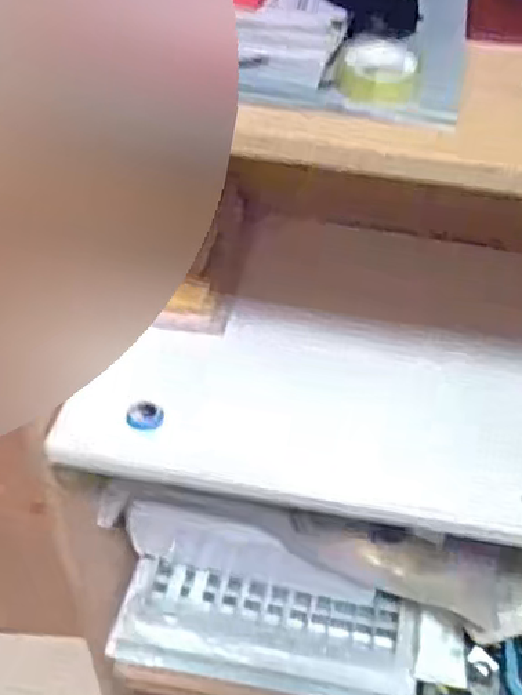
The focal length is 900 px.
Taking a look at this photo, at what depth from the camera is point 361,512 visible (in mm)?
759

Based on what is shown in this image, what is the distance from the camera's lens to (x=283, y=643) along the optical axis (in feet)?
3.159

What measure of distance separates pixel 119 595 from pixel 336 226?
46.5cm

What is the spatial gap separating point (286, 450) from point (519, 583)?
294 mm

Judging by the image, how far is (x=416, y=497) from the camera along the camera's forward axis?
0.741 metres

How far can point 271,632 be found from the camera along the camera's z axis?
96.7cm

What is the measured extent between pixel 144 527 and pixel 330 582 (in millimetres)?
213

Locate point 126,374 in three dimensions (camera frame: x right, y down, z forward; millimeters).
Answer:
(-113, 24, 776)

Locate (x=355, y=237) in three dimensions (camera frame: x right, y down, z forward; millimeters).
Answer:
(96, -109, 902)

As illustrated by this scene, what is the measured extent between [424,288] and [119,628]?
0.494m

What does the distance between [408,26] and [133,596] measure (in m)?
0.679

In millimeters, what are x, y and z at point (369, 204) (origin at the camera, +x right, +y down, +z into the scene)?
(107, -139, 886)

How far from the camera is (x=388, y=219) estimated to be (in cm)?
89.2

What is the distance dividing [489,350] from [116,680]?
22.68 inches

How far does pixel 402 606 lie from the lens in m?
0.955

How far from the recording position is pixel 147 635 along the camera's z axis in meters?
0.983

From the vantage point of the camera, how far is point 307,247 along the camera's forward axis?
2.950ft

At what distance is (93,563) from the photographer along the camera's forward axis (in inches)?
38.51
